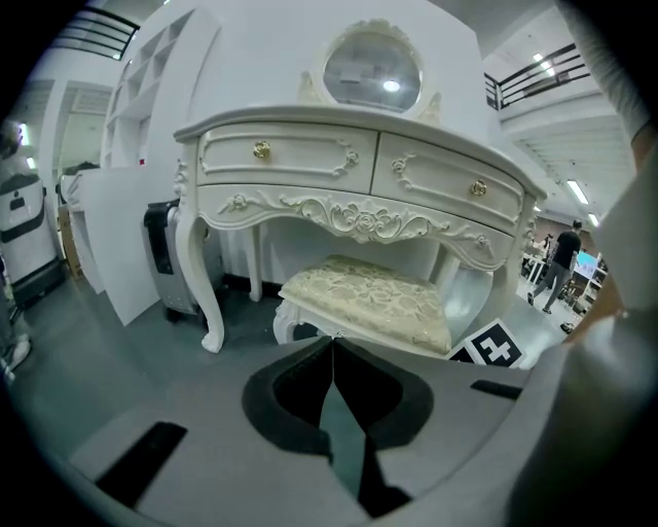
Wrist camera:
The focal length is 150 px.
Input: Relative to the camera, is the surface at (343, 176) farther off than the surface at (294, 222)?
Output: Nope.
Input: depth from camera for the surface at (429, 136)
Report lengths in centimeters. Roughly is fine. Use a full sentence.
Output: The surface at (429, 136) is at a depth of 20 cm.
Input: In terms of distance to the camera, which is greater: the surface at (203, 196) or the surface at (311, 134)? Use a full sentence.
Output: Of the surface at (203, 196) and the surface at (311, 134), the one farther from the camera is the surface at (203, 196).
Input: How far is the surface at (194, 343) from me, looking through this camera? Report lengths in centimeters. Roughly is fine. Use a full sentence.
Output: The z-distance from the camera to the surface at (194, 343) is 51 cm.
Input: Where along the depth axis is the surface at (376, 223), counting from the camera? Report lengths in centimeters. Roughly is fine. Use a full sentence.
Output: From the viewpoint of this photo, the surface at (376, 223) is 28 cm away.
